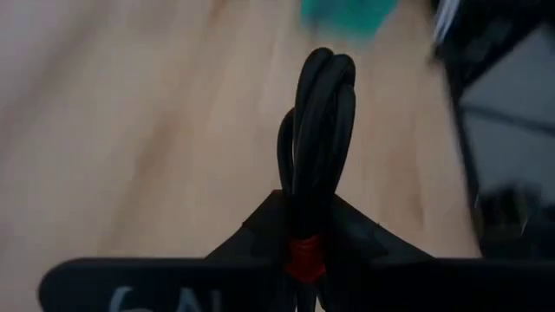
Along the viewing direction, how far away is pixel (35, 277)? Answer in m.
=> Approximately 0.213 m
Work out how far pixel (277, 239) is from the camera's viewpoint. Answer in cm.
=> Approximately 6.8 cm
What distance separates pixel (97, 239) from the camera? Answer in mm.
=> Approximately 234 mm
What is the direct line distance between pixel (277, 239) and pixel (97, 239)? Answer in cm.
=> Approximately 23.0 cm
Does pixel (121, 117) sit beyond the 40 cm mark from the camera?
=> No
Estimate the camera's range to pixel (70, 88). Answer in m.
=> Approximately 0.296 m
